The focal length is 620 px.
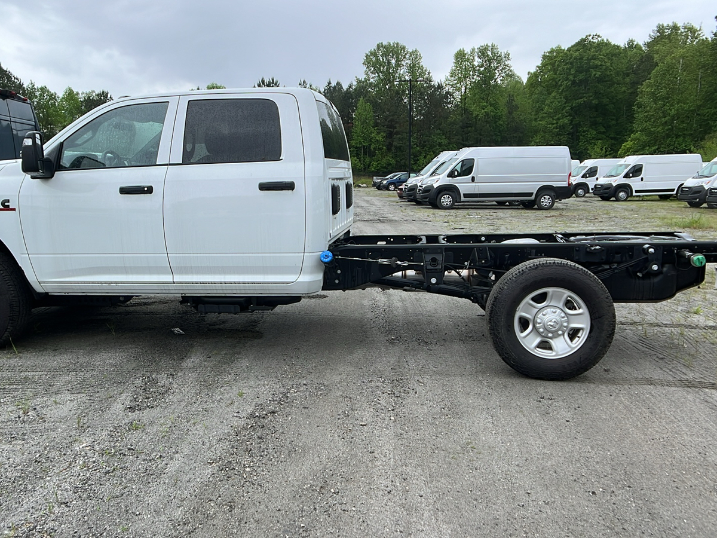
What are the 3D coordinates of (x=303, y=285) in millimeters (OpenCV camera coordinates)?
(-434, 129, 4888)

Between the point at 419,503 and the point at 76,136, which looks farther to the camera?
the point at 76,136

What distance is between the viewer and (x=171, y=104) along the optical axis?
4.82 m

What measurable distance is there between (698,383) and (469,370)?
1.59m

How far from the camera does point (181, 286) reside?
4.93 meters

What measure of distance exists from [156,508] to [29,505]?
2.00 ft

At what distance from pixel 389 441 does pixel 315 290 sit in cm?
165

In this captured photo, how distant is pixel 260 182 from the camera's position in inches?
184

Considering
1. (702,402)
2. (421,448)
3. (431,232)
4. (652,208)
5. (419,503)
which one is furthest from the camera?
(652,208)

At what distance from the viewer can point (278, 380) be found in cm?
462

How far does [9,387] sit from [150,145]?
2.09 metres

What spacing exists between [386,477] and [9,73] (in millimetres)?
71286

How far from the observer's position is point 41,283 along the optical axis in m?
5.02

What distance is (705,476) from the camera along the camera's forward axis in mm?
3314

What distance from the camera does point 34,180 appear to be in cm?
486

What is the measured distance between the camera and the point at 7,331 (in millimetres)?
5062

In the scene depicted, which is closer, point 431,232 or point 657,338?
point 657,338

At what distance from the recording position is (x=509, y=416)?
4024 millimetres

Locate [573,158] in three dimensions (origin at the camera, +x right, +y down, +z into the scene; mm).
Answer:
(23472, -12083, 70131)

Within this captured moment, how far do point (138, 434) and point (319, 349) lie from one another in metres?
2.06

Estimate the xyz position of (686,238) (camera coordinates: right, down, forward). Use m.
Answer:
(2.75, -0.25, 5.47)

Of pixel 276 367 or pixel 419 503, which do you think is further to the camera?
pixel 276 367

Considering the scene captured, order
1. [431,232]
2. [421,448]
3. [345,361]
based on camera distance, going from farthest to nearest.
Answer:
[431,232] → [345,361] → [421,448]
